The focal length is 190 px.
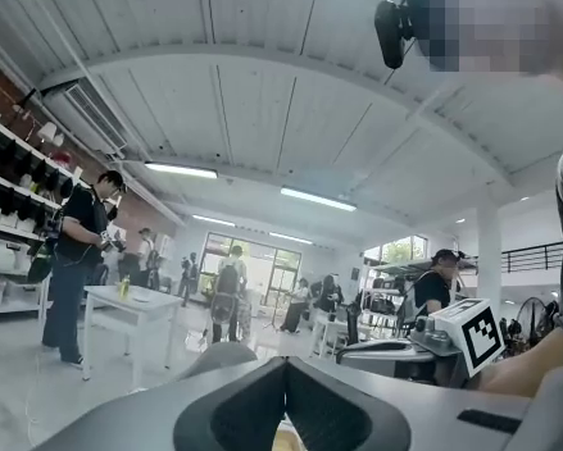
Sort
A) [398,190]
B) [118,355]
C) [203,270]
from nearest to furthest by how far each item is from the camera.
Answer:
[118,355] < [398,190] < [203,270]

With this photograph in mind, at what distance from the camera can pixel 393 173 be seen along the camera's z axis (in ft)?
8.199

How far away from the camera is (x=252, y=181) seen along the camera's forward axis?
319.5cm

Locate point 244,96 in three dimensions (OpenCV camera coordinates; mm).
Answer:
(-385, -1376, 1909)

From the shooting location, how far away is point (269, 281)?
4.122 m

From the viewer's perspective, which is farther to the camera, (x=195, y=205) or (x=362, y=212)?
(x=195, y=205)

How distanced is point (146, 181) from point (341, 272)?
5170 mm

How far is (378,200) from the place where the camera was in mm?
3248

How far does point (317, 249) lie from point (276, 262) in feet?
3.316

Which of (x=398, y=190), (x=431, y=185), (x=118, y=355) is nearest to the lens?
(x=118, y=355)

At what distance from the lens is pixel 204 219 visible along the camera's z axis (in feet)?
14.644

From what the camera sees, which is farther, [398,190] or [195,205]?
[195,205]

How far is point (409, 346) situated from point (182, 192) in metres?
5.272

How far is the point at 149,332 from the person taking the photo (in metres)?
2.377

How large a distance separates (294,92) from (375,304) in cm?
328.0

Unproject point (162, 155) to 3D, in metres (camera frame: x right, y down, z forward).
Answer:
(-2.112, -1.315, 3.160)

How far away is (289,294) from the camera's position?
402.0 cm

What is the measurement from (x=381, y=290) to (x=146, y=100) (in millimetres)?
4452

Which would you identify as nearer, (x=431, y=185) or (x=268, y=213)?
(x=431, y=185)

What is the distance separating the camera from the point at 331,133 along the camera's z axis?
7.127ft

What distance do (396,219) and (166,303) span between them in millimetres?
3807

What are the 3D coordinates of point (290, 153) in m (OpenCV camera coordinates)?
(0.122, -1.010, 2.672)

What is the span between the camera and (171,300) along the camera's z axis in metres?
1.652
